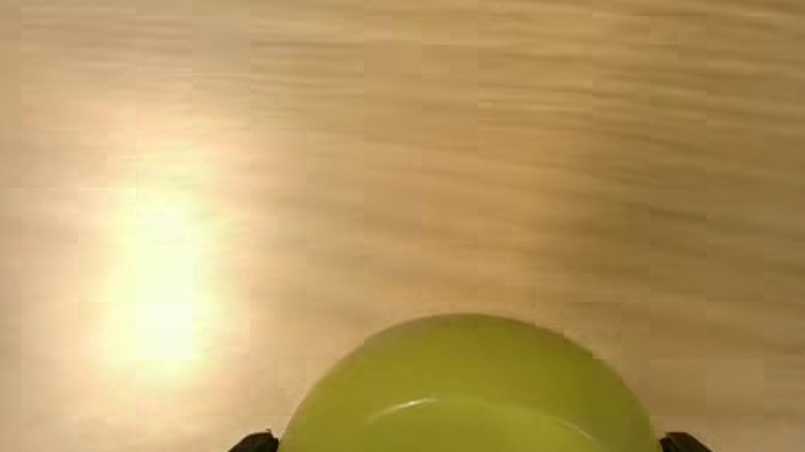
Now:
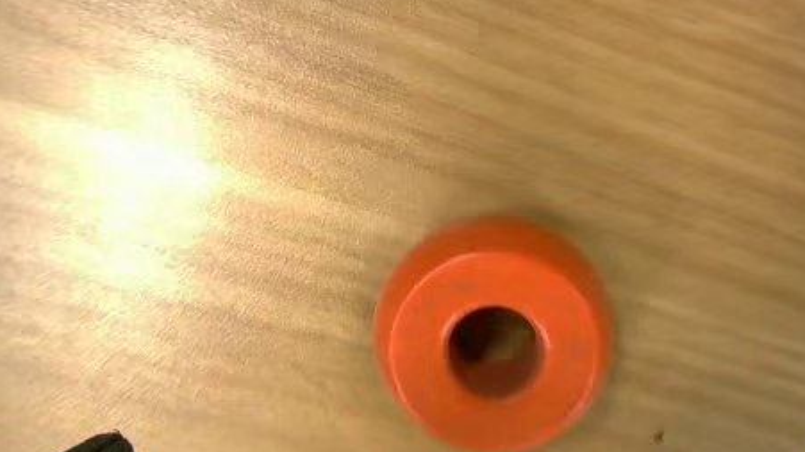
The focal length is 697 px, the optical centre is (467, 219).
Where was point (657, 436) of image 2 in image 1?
out of view
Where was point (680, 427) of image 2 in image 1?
out of view
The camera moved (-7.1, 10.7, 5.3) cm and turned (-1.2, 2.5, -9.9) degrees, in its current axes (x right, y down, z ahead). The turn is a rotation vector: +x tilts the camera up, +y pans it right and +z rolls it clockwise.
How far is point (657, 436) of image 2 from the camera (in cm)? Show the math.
Same point in image 1: out of view, so can't triangulate
Depth by eye ≈ 14.3 cm
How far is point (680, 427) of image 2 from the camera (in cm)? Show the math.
Same point in image 1: out of view, so can't triangulate
Depth by eye ≈ 14.3 cm
